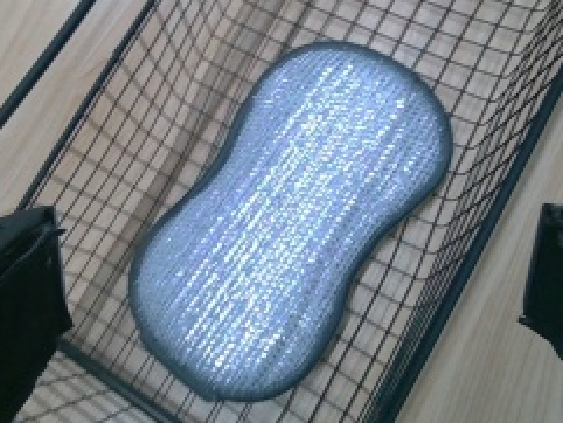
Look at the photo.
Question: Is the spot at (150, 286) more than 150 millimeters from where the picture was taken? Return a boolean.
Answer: true

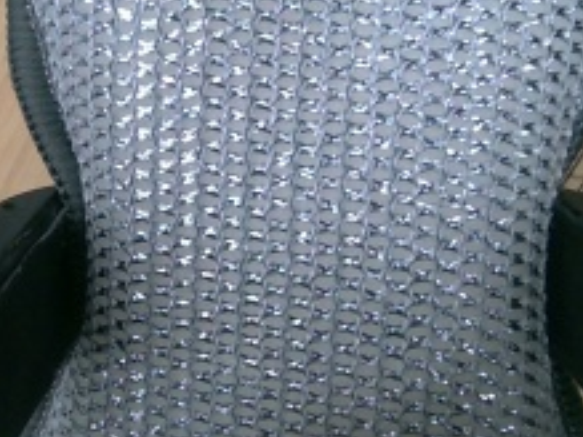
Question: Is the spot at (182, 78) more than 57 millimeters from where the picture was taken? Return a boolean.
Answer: true

